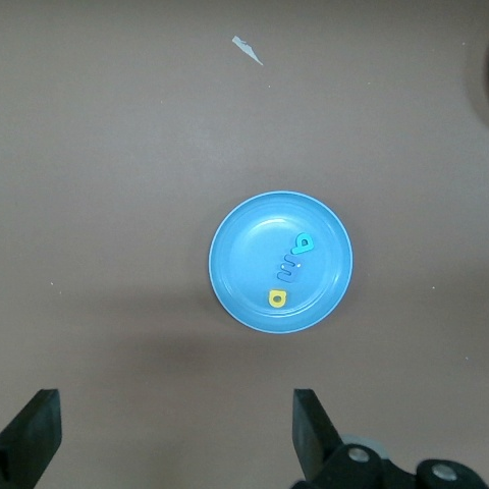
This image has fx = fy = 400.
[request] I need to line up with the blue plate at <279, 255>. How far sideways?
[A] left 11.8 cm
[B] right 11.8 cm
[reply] [B]
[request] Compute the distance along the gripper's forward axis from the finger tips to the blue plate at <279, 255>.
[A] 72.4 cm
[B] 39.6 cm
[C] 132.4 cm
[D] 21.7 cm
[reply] [B]
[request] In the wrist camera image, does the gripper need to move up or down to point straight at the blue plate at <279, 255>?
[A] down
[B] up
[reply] [B]
